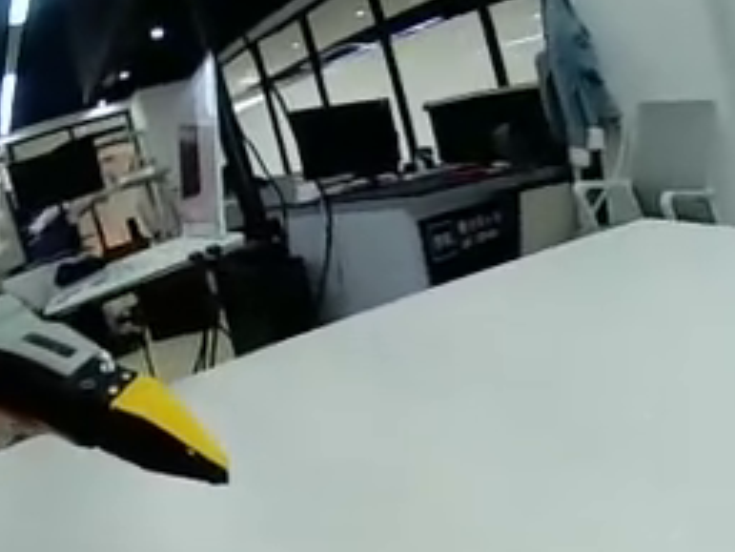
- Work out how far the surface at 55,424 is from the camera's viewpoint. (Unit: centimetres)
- 20.2 centimetres
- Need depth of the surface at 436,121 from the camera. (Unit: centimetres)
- 282.1 centimetres
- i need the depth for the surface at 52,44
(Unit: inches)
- 131.0 inches
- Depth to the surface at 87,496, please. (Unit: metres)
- 0.392 metres
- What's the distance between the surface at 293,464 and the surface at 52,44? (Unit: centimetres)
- 384.7 centimetres
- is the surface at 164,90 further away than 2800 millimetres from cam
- yes
